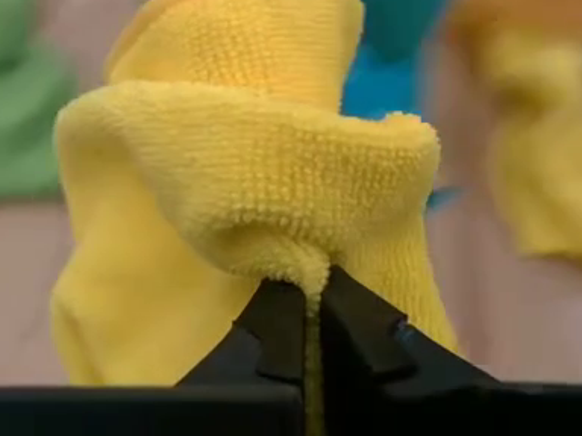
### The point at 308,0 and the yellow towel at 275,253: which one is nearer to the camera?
the yellow towel at 275,253

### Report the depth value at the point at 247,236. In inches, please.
3.8 in

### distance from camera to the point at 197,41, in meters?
0.119 m

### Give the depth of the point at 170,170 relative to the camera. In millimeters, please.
102 mm

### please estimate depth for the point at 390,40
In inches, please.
17.5 in

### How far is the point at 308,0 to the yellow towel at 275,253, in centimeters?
6.9 cm

